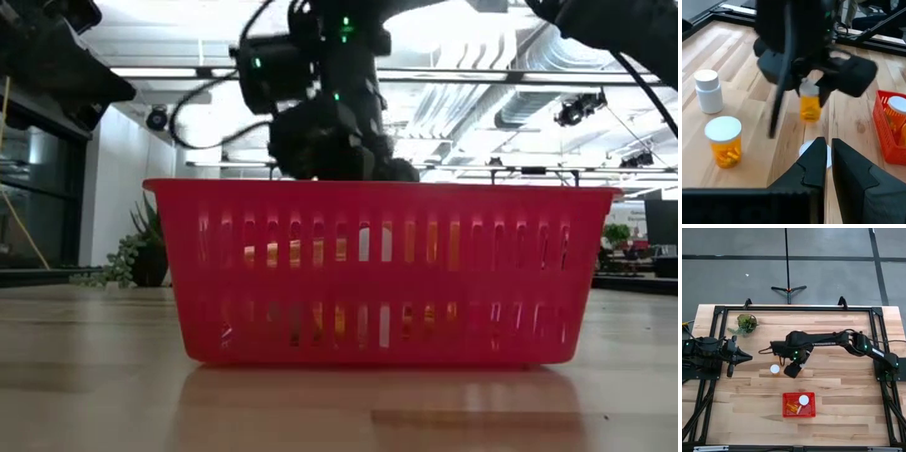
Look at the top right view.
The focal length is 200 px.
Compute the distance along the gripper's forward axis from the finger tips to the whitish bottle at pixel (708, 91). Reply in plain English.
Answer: Roughly 9.1 inches.
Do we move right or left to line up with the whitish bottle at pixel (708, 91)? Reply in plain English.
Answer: Going by the photo, left.
